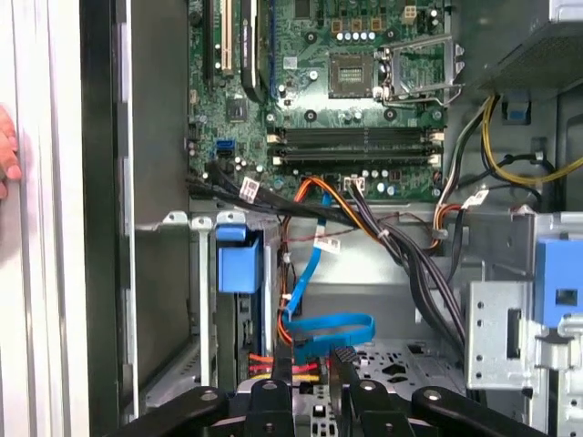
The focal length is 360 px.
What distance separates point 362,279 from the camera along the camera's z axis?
14.55 inches

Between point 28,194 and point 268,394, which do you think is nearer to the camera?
point 268,394

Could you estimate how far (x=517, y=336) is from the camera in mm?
200

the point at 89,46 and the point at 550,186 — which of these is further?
the point at 550,186

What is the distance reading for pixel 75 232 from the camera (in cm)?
39.4

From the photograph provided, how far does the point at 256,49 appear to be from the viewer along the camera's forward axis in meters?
0.282

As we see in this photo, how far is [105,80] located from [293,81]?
192mm

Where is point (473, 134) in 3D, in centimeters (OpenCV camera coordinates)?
(17.5, -8.5, 34.2)

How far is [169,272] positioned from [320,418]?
173 mm

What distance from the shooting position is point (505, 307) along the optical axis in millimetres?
200

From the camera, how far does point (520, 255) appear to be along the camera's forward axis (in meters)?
0.211

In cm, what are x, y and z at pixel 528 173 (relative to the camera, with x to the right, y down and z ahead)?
(22.9, -4.8, 34.2)

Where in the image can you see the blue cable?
(328,326)

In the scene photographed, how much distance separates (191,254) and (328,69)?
9.04 inches

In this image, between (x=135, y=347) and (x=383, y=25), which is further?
(x=383, y=25)

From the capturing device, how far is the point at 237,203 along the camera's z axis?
0.300 m

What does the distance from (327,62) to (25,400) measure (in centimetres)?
49.1

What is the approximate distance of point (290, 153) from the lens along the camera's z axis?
341 mm
